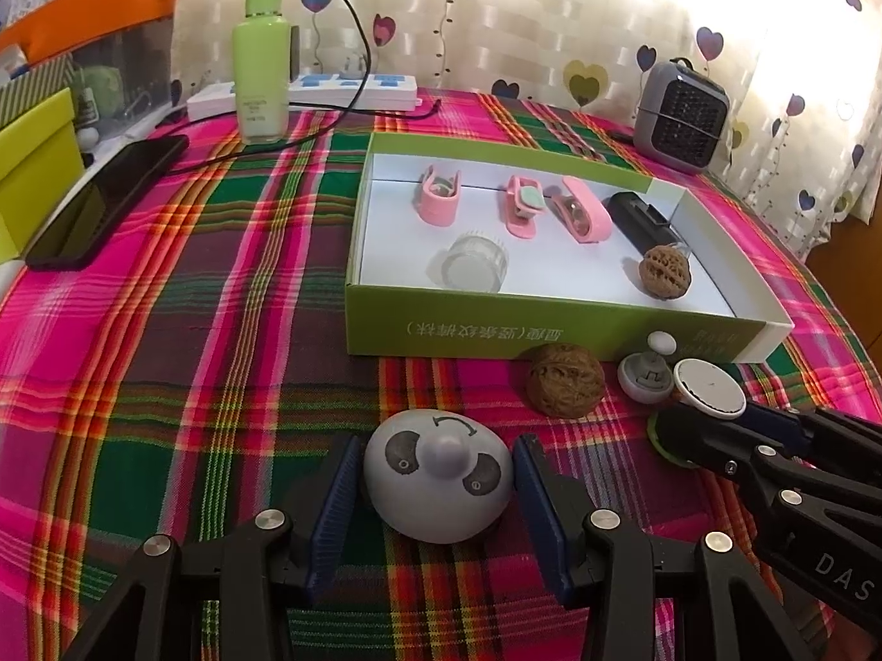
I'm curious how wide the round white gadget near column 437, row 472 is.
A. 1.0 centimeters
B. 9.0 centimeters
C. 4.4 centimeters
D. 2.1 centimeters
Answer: C
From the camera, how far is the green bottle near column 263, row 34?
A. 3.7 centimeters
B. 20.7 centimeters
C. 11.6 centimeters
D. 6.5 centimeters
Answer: B
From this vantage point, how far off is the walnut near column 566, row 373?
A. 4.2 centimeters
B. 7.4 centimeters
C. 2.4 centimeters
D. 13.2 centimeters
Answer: D
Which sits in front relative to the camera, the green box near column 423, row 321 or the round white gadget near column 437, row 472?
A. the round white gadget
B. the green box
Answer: A
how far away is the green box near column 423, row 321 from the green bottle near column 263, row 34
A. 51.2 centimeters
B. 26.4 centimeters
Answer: B
